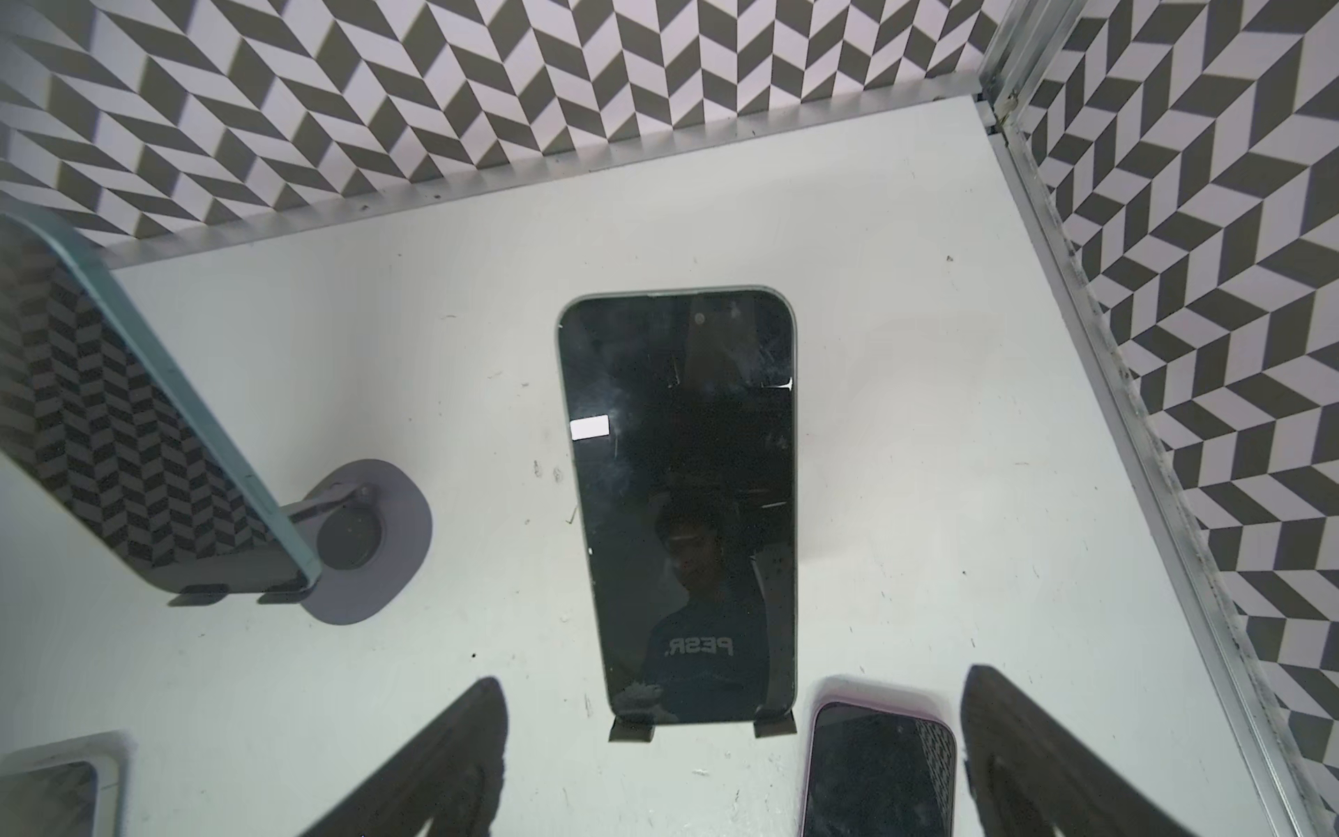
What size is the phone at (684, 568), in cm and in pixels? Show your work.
Real span ≈ 14.4 cm
Opposite edges: (674, 293), (690, 722)
Apparent span = √((690 - 674)² + (722 - 293)²) = 429 px
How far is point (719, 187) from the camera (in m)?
0.329
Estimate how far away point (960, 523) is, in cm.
26.7
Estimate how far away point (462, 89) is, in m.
0.301
